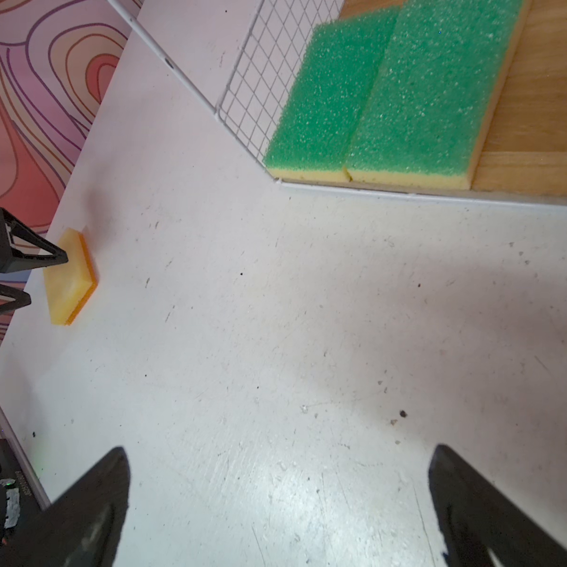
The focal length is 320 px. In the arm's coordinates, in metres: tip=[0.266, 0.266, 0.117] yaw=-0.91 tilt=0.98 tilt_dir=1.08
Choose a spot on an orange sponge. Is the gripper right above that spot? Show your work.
Orange sponge: at (70, 280)
Spot straight below the gripper: (377, 446)
Offset right in the picture ≈ -0.362 m
Offset up in the picture ≈ 0.166 m
Picture right, in the arm's axes = (cos(yaw), sin(yaw)) = (cos(-0.91), sin(-0.91)) = (0.614, -0.790)
Picture up, in the arm's axes = (-sin(yaw), cos(yaw)) = (0.790, 0.614)
Move = offset right · picture right + offset up · picture up = -0.362 · (0.614, -0.790) + 0.166 · (0.790, 0.614) = (-0.091, 0.388) m
Goal = tip + move = (0.266, 0.266) + (-0.091, 0.388) = (0.175, 0.654) m
Length of the move = √((-0.091)² + 0.388²) = 0.399 m
Lined up (within 0.02 m)? 0.399 ≥ 0.02, so no
